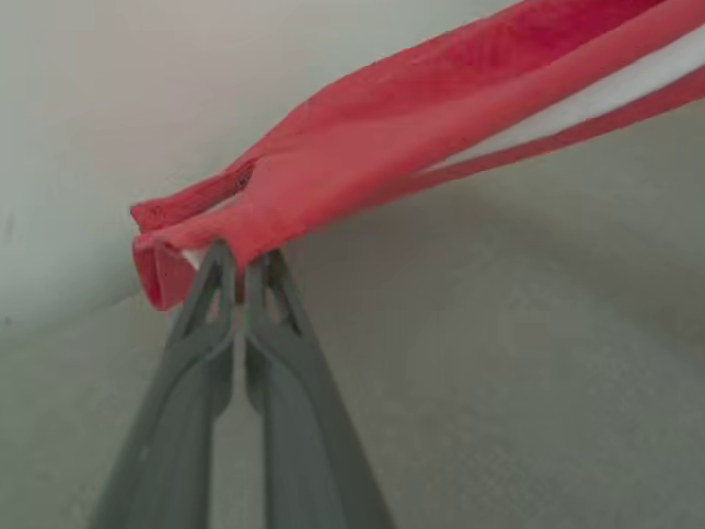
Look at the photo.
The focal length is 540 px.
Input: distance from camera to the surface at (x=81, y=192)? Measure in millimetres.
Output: 350
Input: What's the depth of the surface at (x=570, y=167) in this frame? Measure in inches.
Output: 19.3
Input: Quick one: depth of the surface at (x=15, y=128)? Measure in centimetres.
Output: 28.5
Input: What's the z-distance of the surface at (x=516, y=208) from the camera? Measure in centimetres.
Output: 42.9
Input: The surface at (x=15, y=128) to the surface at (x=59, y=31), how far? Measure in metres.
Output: 0.065
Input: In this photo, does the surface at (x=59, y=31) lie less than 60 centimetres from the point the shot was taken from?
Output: Yes
